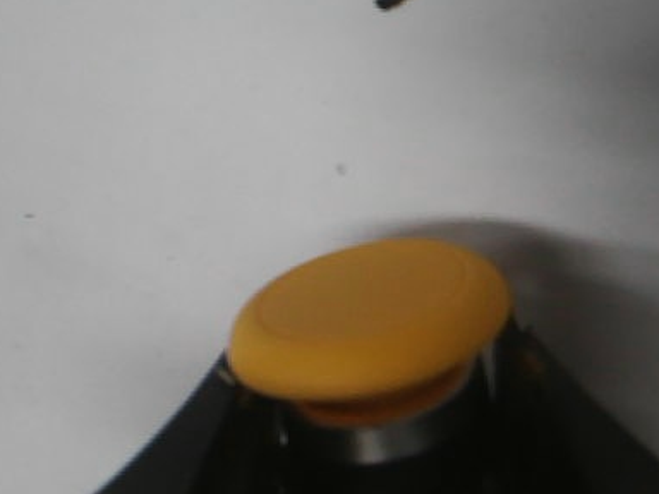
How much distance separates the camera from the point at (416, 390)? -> It's roughly 10.1 cm from the lens.
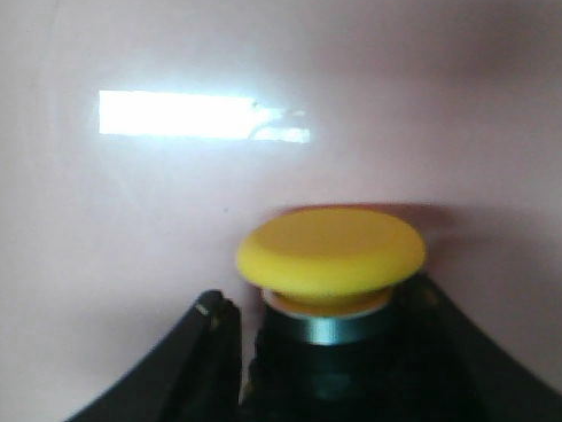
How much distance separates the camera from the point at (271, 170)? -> It's roughly 14.1 cm from the lens.
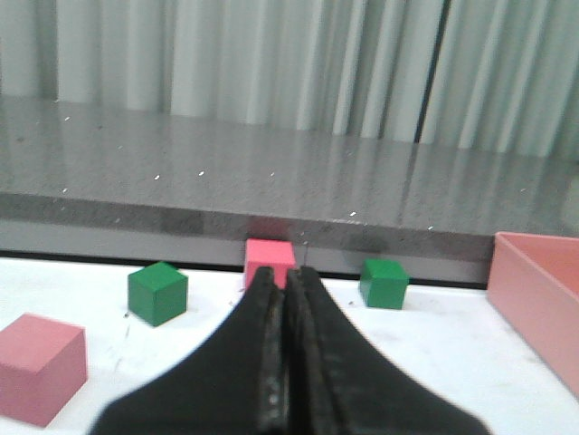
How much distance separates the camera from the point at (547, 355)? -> It's roughly 51.5 cm from the lens.
